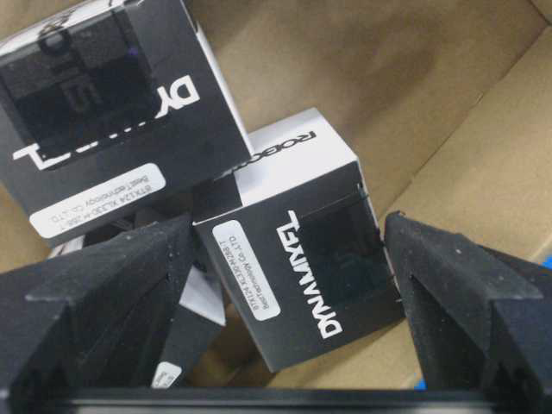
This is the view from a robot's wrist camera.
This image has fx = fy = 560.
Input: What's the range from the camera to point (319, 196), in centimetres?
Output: 14.7
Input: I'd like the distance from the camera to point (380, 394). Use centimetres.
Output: 7.4
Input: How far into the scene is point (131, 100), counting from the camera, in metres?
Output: 0.127
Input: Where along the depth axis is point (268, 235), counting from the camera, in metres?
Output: 0.150
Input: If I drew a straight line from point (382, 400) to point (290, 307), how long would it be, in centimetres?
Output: 9.0
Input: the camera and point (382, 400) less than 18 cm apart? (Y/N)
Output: Y
